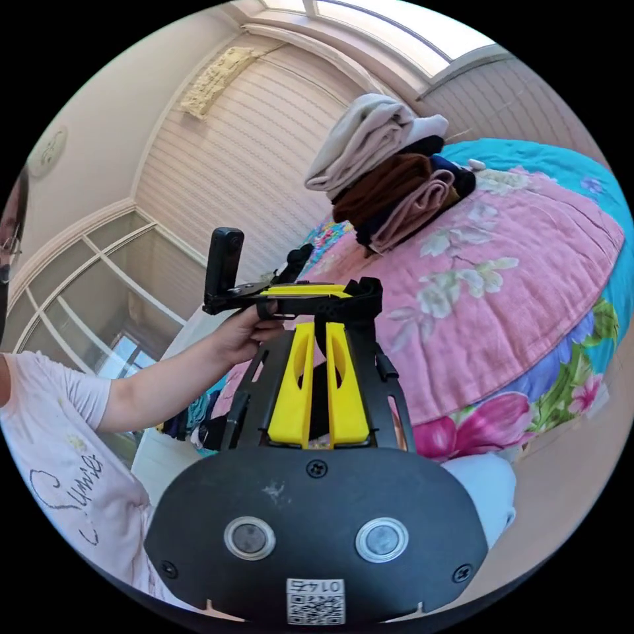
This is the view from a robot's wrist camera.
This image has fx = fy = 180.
What is the depth value of point [164, 238]? (in feet) Roughly is fine.
6 feet

Which has the lower depth value, point [451, 266] or point [185, 273]?
Point [451, 266]

Point [181, 205] or point [364, 376]: which one is nearer the camera?
Point [364, 376]

